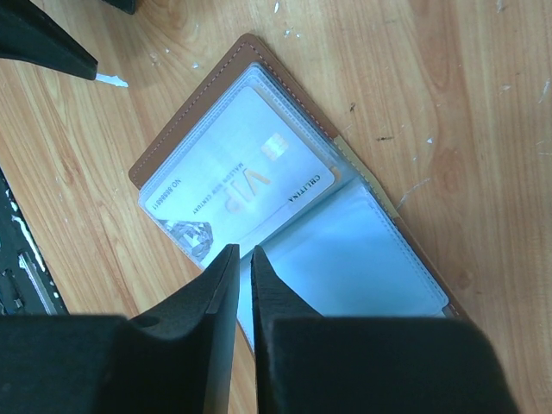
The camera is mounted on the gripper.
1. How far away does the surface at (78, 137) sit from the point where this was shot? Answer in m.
0.207 m
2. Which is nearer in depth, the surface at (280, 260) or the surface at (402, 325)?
the surface at (402, 325)
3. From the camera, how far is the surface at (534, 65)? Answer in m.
0.132 m
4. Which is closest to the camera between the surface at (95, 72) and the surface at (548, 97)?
the surface at (548, 97)
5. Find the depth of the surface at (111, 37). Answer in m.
0.179 m
